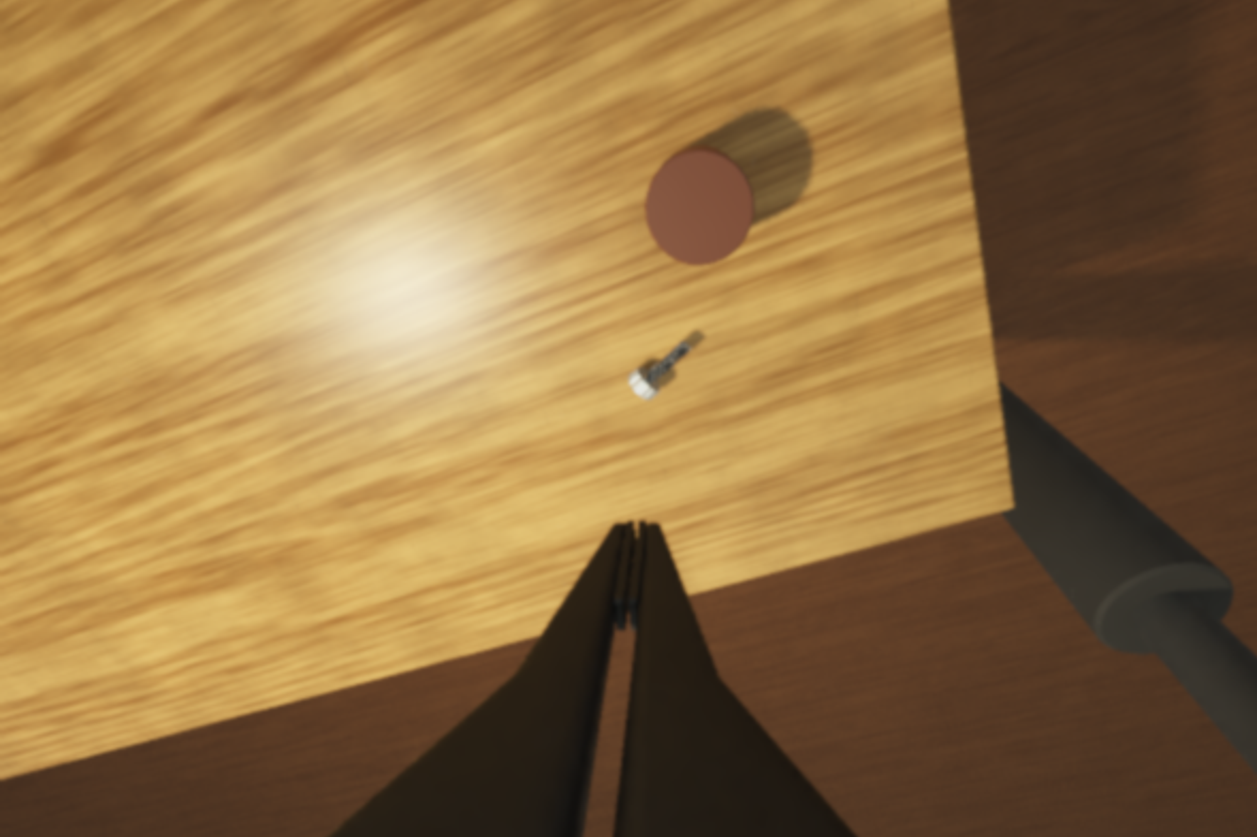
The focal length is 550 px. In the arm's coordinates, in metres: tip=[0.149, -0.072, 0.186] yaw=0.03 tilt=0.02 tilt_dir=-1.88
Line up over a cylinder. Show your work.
Cylinder: at (698, 206)
Going straight down, the gripper lands at: (676, 255)
Error right in the picture ≈ 0.012 m
Error up in the picture ≈ 0.030 m
Picture right, in the arm's axes = (cos(yaw), sin(yaw)) = (cos(0.03), sin(0.03)) = (1.000, 0.030)
Picture up, in the arm's axes = (-sin(yaw), cos(yaw)) = (-0.030, 1.000)
Move = error right · picture right + error up · picture up = 0.012 · (1.000, 0.030) + 0.030 · (-0.030, 1.000) = (0.011, 0.030) m
Goal = tip + move = (0.149, -0.072) + (0.011, 0.030) = (0.160, -0.042) m
Length of the move = √(0.011² + 0.030²) = 0.032 m
Lined up before the move (within 0.02 m)? 0.032 ≥ 0.02, so no
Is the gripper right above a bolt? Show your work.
Bolt: at (654, 374)
Going straight down, the gripper lands at: (676, 255)
Error right in the picture ≈ -0.014 m
Error up in the picture ≈ -0.065 m
Picture right, in the arm's axes = (cos(yaw), sin(yaw)) = (cos(0.03), sin(0.03)) = (1.000, 0.030)
Picture up, in the arm's axes = (-sin(yaw), cos(yaw)) = (-0.030, 1.000)
Move = error right · picture right + error up · picture up = -0.014 · (1.000, 0.030) + (-0.065) · (-0.030, 1.000) = (-0.012, -0.065) m
Goal = tip + move = (0.149, -0.072) + (-0.012, -0.065) = (0.137, -0.137) m
Length of the move = √((-0.012)² + (-0.065)²) = 0.066 m
Lined up (within 0.02 m)? 0.066 ≥ 0.02, so no
